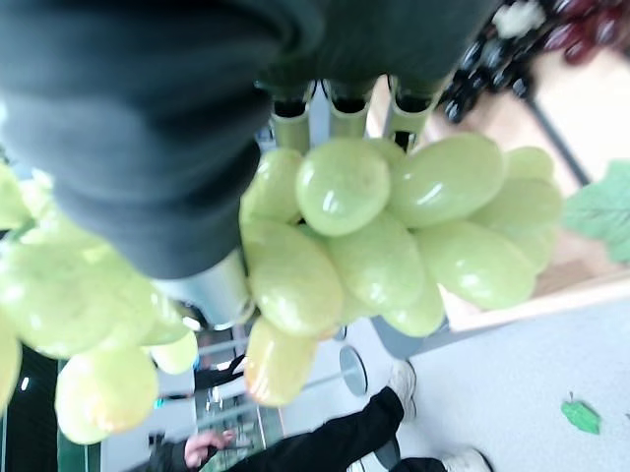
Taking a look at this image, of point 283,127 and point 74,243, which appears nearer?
point 74,243

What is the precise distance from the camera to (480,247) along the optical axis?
3.46 inches

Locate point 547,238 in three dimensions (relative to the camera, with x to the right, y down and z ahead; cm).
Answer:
(7.7, -0.4, 9.7)

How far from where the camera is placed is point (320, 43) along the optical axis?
0.063m

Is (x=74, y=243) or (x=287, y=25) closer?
(x=287, y=25)

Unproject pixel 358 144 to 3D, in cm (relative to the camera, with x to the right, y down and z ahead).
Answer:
(1.5, -2.7, 7.8)

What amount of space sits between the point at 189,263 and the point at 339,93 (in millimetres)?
88

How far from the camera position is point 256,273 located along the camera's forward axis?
0.272 ft

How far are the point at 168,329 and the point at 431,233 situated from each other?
0.287ft

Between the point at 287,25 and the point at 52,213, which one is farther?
the point at 52,213

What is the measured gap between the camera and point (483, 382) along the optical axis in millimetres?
1008

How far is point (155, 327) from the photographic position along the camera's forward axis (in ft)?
0.320

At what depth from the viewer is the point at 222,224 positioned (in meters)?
0.062

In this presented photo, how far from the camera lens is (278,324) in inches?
3.37

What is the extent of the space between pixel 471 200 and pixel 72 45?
0.088 metres

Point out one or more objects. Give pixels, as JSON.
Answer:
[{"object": "green grapes", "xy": [374, 226]}]

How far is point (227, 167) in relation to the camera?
5.6 cm

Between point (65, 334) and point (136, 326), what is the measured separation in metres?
0.017
